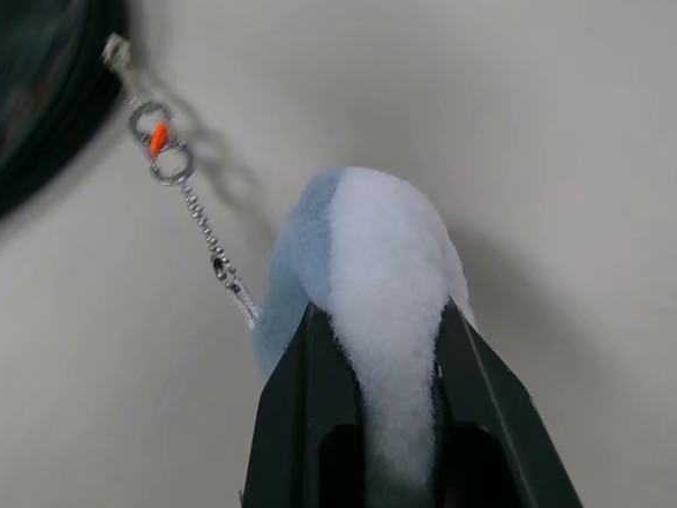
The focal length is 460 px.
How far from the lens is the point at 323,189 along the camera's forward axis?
0.087 meters

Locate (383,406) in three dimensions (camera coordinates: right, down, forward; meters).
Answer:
(0.006, 0.021, 0.063)

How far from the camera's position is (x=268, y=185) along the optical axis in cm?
15.4

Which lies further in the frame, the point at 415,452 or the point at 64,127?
the point at 64,127

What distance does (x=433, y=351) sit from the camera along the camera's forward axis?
0.220ft

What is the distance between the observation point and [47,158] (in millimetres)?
155

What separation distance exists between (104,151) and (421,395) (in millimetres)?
144

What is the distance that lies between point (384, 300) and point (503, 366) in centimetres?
1.9

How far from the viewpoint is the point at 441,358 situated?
0.065 metres

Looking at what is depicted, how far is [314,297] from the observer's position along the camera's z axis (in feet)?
0.250

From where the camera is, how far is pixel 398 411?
63 mm

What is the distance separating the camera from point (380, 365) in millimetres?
66

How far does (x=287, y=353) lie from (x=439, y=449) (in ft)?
0.082

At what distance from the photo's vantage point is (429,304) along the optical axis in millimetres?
72

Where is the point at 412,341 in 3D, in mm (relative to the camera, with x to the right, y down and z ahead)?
(11, 13, 67)

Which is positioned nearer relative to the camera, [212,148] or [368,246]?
[368,246]

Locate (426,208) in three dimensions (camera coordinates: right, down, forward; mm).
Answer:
(16, -9, 86)

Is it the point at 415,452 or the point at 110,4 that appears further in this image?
the point at 110,4
